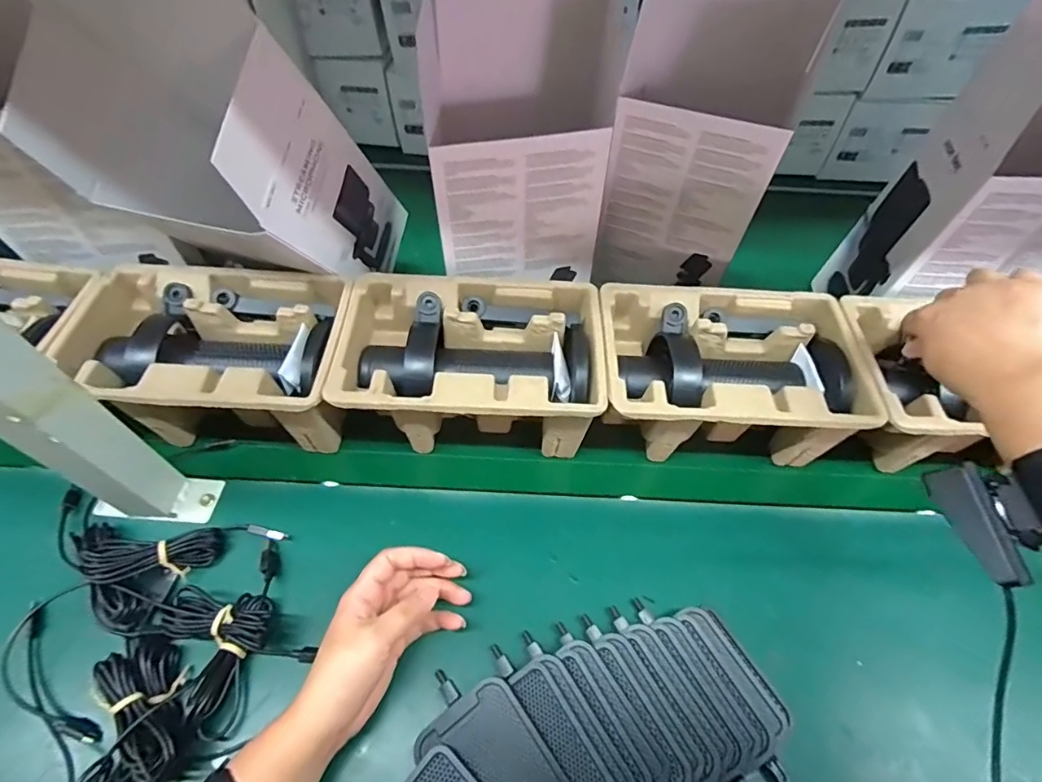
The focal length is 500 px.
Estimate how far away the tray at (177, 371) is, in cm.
47.0
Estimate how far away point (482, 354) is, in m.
0.426
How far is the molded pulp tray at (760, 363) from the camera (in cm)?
48.3
